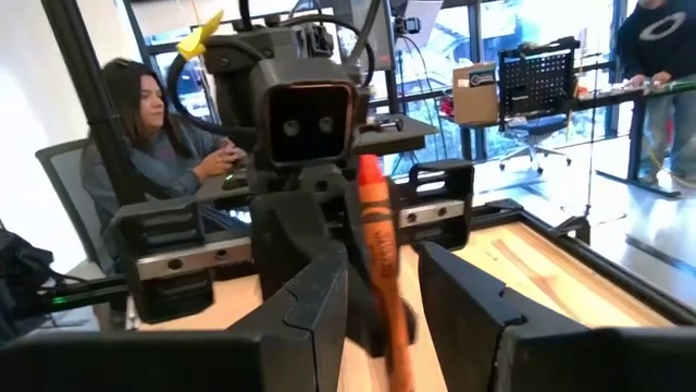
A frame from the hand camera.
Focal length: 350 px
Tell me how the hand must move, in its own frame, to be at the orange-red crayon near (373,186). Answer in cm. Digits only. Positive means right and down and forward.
(-0.5, -2.0, +0.8)

